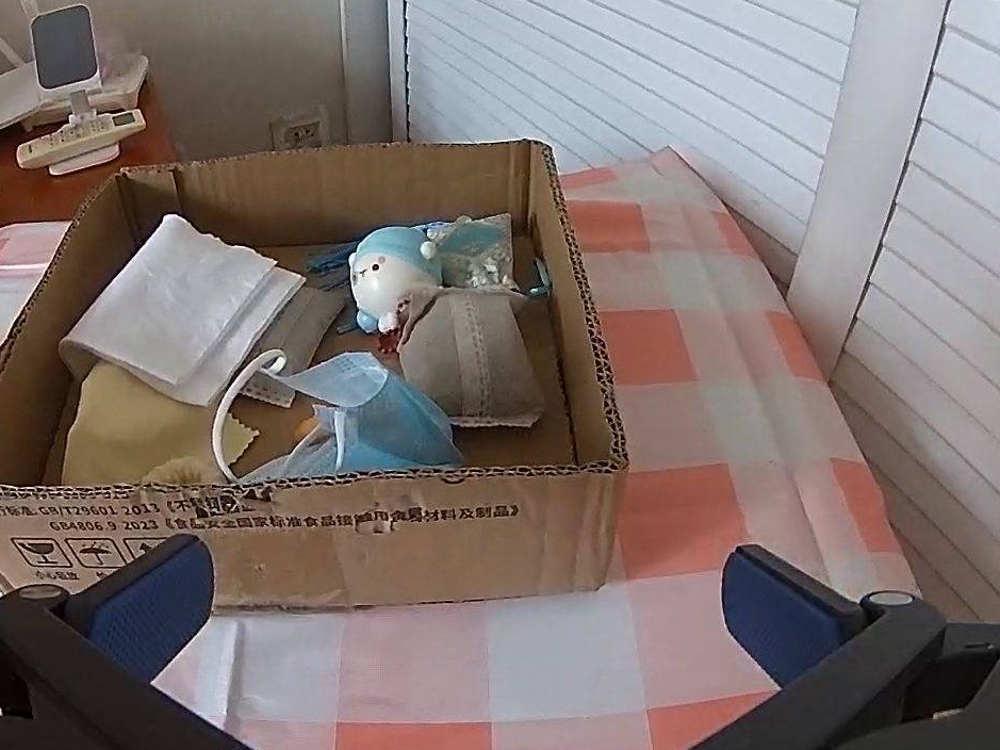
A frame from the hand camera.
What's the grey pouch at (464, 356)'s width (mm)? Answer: 56 mm.
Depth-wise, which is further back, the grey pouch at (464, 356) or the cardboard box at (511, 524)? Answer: The grey pouch.
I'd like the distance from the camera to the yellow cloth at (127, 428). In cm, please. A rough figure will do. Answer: 31 cm.
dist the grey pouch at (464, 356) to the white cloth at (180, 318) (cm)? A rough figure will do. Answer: 14 cm.
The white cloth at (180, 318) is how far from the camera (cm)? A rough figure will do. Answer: 36 cm.
